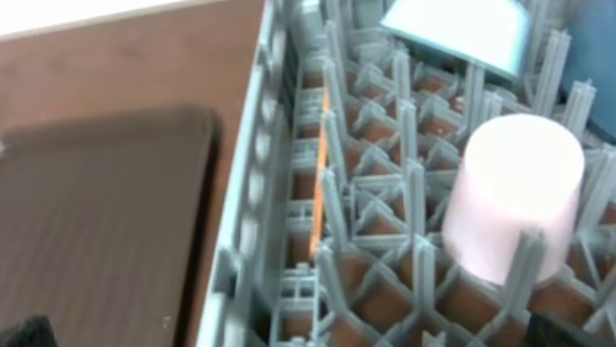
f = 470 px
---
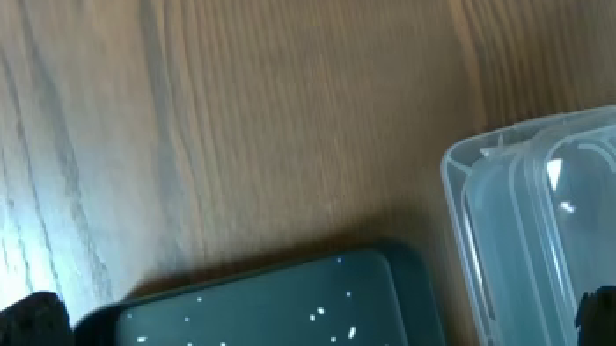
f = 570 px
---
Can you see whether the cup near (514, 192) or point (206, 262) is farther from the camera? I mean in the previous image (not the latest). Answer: point (206, 262)
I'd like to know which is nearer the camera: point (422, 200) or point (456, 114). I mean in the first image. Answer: point (422, 200)
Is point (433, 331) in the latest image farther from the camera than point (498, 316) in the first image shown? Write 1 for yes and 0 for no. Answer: 1
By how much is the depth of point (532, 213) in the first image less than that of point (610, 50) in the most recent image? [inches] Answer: 5.4 inches
